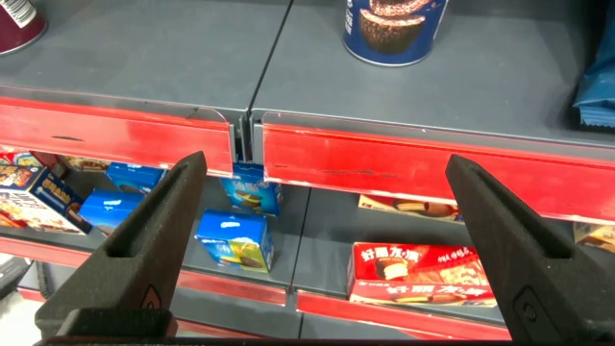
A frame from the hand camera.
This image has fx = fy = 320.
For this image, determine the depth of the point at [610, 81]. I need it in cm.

16.8 centimeters from the camera.

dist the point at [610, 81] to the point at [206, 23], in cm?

Just about 26.5 centimeters.

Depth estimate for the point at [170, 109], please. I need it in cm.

It's 21.2 centimeters away.

